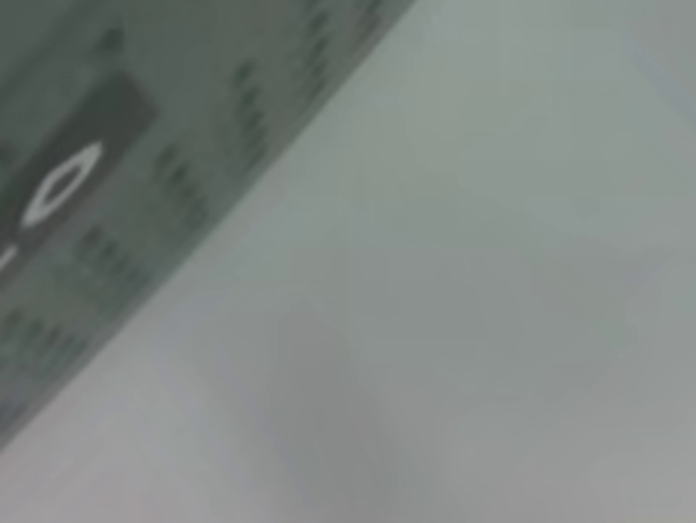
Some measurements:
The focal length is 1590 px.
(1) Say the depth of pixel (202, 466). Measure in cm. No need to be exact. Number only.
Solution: 22
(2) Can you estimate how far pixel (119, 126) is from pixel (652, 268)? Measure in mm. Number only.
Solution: 120
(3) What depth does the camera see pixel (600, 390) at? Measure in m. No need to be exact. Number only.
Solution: 0.22
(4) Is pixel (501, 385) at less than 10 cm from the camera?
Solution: no
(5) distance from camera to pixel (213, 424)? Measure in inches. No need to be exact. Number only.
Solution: 9
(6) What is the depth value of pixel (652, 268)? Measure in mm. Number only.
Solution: 223
